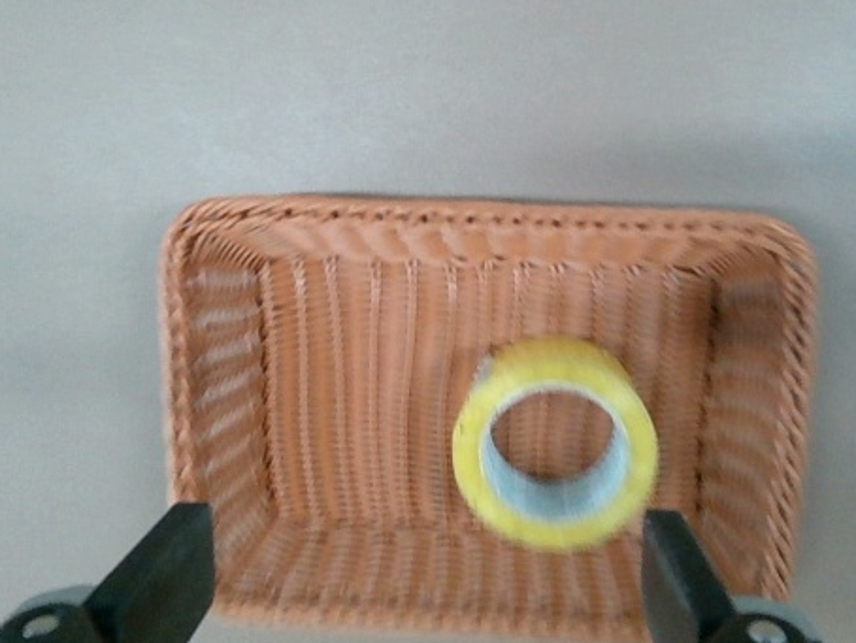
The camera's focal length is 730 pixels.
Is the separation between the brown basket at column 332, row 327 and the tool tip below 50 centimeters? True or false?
true
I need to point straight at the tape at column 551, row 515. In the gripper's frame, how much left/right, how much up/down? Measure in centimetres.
right by 5.3 centimeters, down by 9.7 centimeters
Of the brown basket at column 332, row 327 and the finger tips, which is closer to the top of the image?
the brown basket at column 332, row 327
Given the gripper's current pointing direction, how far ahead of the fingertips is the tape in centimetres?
24.3 centimeters
